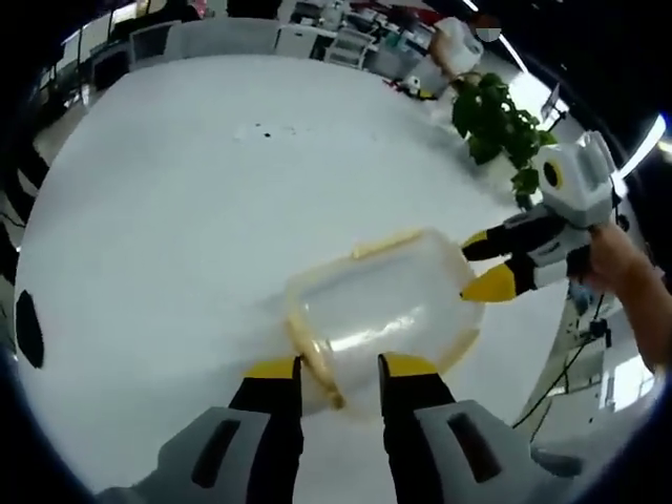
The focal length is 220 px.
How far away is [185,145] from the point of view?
0.763ft

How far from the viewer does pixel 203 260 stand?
0.595 feet

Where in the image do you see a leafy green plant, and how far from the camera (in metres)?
(494, 121), 0.377 metres

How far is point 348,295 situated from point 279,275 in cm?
7.0

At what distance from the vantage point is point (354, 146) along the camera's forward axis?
350mm

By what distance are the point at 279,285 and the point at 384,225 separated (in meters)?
0.155

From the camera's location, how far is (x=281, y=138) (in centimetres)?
29.9

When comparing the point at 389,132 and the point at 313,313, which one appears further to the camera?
the point at 389,132

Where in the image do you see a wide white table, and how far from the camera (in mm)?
(189, 210), 197 mm

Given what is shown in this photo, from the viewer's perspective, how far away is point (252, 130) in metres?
0.287

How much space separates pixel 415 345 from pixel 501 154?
0.519 meters

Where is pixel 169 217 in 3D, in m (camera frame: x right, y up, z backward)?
(-0.184, 0.037, -0.184)

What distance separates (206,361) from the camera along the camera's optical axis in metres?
0.143

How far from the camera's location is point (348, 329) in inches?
7.97

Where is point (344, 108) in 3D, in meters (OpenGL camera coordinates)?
(0.008, 0.322, -0.424)

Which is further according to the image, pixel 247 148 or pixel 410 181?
pixel 410 181

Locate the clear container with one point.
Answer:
[383, 307]

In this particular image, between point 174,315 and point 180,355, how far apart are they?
3.6 centimetres

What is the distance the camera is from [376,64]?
1.831 meters

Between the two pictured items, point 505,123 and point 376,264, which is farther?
point 505,123
